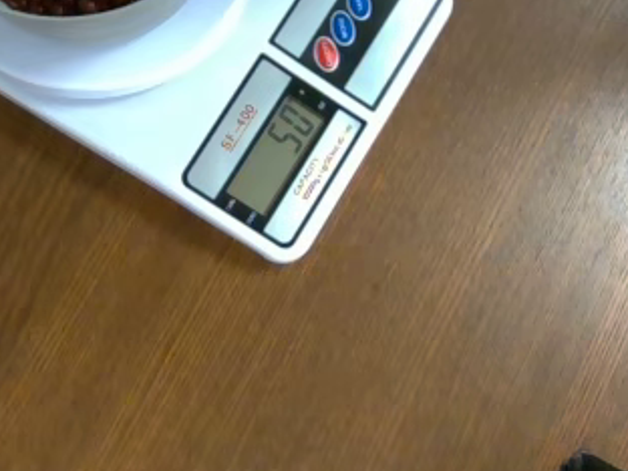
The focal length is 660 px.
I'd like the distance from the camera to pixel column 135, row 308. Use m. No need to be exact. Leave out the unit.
0.28
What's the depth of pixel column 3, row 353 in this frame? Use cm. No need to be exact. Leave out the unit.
27
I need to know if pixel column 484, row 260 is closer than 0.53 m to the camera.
Yep.
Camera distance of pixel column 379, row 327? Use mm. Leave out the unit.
297
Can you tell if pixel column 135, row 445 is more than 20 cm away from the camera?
Yep.
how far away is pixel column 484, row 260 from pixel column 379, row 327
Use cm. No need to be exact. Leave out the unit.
6
